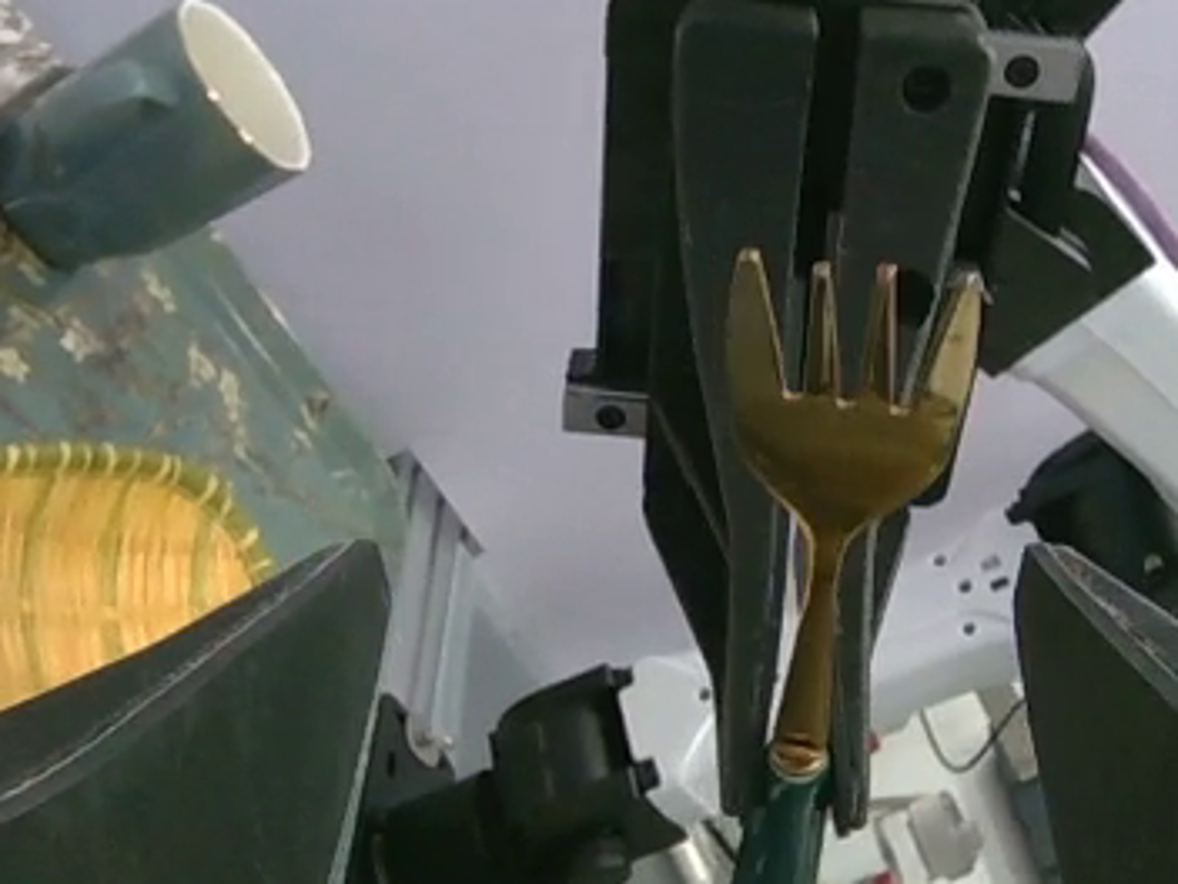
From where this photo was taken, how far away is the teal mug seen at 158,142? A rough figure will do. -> From where the picture was taken, the teal mug seen at 158,142 is about 521 millimeters away.
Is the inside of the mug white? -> Yes, the inside of the mug is white.
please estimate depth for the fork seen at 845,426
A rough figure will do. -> The fork seen at 845,426 lies at roughly 180 millimeters from the camera.
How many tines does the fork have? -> The fork has four tines.
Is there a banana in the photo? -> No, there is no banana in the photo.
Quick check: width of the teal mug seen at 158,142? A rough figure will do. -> The teal mug seen at 158,142 is roughly 77 millimeters across.
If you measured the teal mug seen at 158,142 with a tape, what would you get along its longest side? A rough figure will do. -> Along its longest axis, the teal mug seen at 158,142 measures 128 millimeters.
